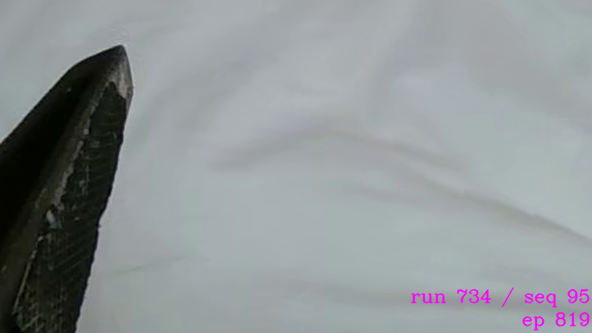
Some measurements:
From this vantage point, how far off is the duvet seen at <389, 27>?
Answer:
Approx. 55.7 cm
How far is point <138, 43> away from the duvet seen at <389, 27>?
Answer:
Approx. 21.4 cm
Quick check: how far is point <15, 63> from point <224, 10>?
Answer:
Approx. 13.3 cm
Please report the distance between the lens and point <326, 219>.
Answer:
Approx. 39.1 cm
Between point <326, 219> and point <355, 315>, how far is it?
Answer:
Approx. 5.4 cm
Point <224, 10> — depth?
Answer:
Approx. 46.9 cm
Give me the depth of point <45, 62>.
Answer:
Approx. 41.1 cm
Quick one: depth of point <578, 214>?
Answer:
Approx. 49.5 cm
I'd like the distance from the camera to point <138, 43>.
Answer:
Approx. 42.9 cm
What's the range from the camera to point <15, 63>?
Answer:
Approx. 41.2 cm
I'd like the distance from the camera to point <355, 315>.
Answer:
Approx. 36.6 cm
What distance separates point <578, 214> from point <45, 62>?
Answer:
Approx. 36.0 cm
